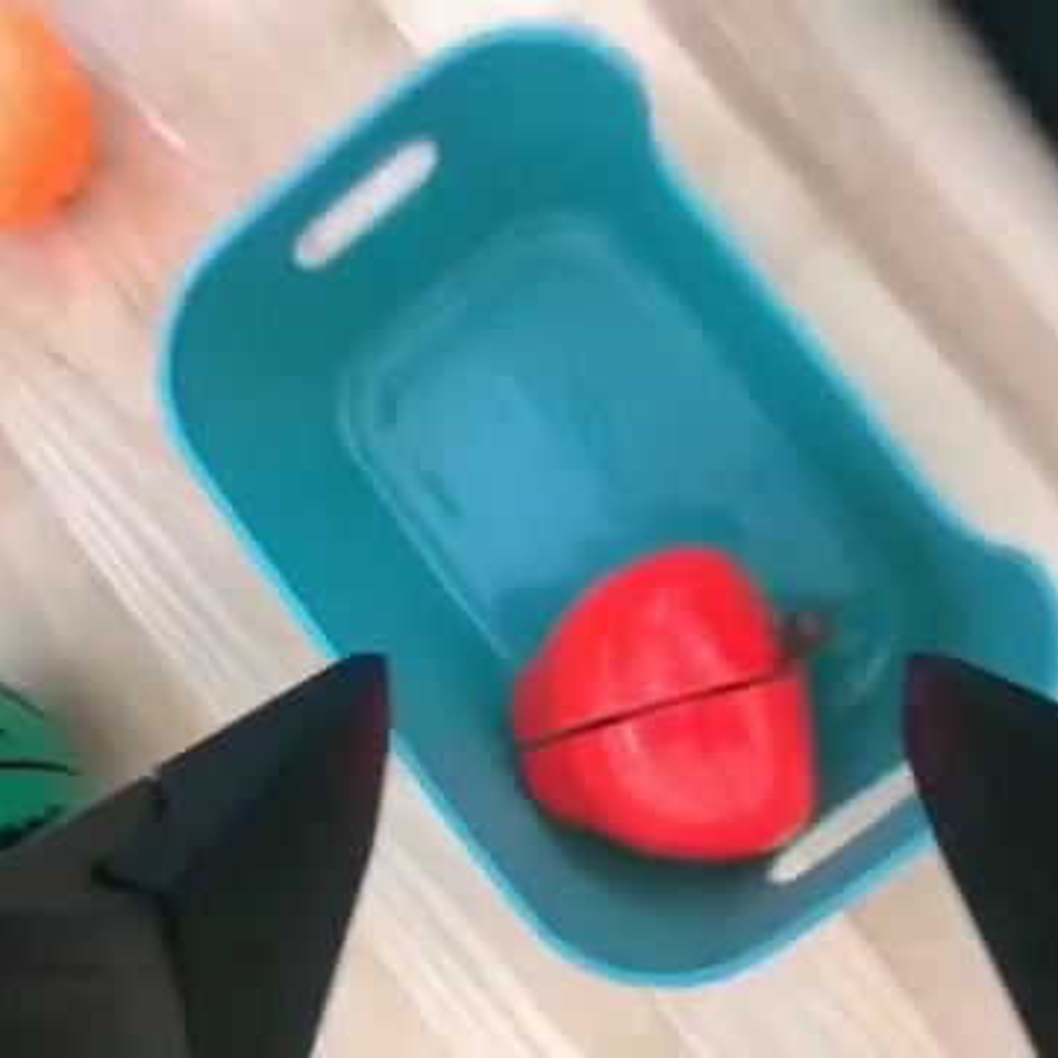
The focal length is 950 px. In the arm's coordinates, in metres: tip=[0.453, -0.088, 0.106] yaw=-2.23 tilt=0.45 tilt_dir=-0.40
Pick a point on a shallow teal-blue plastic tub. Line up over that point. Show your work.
Shallow teal-blue plastic tub: at (506, 392)
Spot straight below the gripper: (667, 675)
Offset right in the image: about -0.036 m
Offset up in the image: about 0.059 m
Image right, in the arm's axes = (cos(yaw), sin(yaw)) = (cos(-2.23), sin(-2.23)) = (-0.612, -0.790)
Image up, in the arm's axes = (-sin(yaw), cos(yaw)) = (0.790, -0.612)
Move = offset right * image right + offset up * image up = -0.036 * (-0.612, -0.790) + 0.059 * (0.790, -0.612) = (0.069, -0.008) m
Target = tip + move = (0.453, -0.088) + (0.069, -0.008) = (0.522, -0.096) m
Length of the move = sqrt(0.069^2 + (-0.008)^2) = 0.069 m
Lined up to begin with (within 0.02 m)? 0.069 >= 0.02, so no
